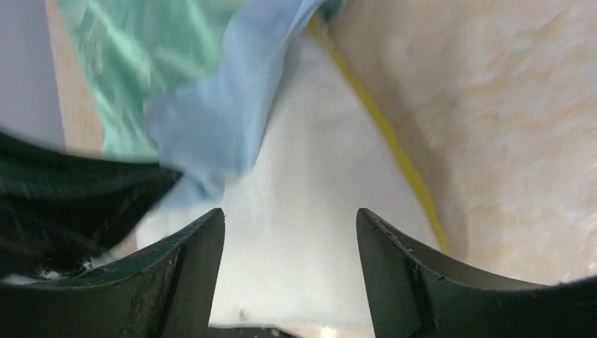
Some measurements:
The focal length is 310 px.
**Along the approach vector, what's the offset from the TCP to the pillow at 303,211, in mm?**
60mm

